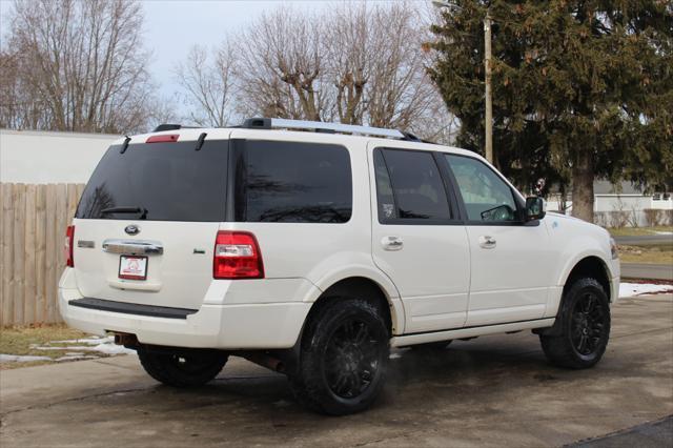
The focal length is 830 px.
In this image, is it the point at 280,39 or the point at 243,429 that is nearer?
the point at 243,429

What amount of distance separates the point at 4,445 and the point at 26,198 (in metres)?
4.98

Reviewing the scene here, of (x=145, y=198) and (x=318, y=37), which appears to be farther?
(x=318, y=37)

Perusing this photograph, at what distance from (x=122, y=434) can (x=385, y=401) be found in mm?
1965

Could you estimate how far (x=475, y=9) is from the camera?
25.6 meters

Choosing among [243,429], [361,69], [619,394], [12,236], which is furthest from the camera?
[361,69]

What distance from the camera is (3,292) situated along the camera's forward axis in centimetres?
933

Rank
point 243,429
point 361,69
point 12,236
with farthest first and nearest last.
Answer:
point 361,69 > point 12,236 > point 243,429

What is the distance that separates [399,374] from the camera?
7297 millimetres

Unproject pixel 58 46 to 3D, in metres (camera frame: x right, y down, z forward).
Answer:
(-14.72, -9.38, 44.12)

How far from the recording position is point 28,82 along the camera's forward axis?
142ft

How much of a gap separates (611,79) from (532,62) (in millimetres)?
2286

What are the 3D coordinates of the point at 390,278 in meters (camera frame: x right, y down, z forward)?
(0.38, 0.38, 5.91)

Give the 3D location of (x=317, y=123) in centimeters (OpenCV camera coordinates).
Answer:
(-14, -72, 596)

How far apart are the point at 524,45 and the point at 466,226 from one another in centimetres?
1995

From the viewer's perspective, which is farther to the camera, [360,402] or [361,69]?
[361,69]

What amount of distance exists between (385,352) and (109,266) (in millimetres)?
1994

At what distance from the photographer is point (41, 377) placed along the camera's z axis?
23.3ft

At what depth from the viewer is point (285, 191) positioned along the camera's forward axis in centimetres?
547

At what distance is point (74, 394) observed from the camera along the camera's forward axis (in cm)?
645

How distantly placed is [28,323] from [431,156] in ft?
17.7

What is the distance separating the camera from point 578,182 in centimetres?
2634

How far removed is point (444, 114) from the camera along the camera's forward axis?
38.1 metres
